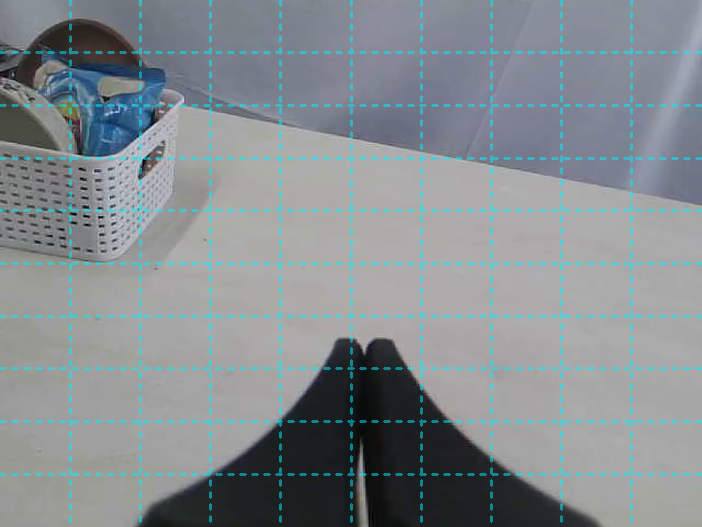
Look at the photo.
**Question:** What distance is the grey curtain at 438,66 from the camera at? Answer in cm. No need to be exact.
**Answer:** Approx. 79 centimeters

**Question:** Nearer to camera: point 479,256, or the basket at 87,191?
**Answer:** The basket at 87,191

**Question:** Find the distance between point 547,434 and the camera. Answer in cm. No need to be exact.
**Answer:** Approx. 34 centimeters

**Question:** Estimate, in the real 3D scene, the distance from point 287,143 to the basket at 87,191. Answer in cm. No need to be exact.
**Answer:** Approx. 28 centimeters

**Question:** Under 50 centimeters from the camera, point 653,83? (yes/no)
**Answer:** No

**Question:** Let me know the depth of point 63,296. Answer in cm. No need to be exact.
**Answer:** Approx. 36 centimeters

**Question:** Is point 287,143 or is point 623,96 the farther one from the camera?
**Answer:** Point 623,96

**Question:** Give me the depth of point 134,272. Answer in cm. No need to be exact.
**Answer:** Approx. 39 centimeters

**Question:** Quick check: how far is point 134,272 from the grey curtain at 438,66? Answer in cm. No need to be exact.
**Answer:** Approx. 56 centimeters

